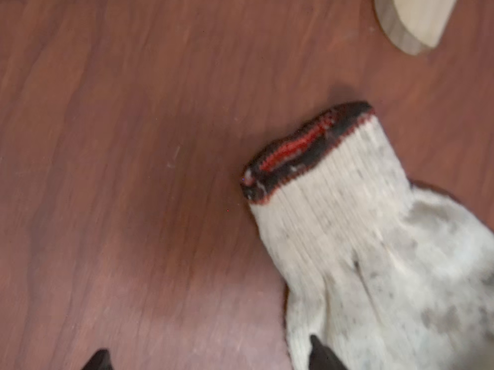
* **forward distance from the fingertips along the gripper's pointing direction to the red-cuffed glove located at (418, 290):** 42 mm.
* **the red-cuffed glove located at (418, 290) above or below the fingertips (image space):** Above.
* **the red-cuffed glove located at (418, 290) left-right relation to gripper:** Right.
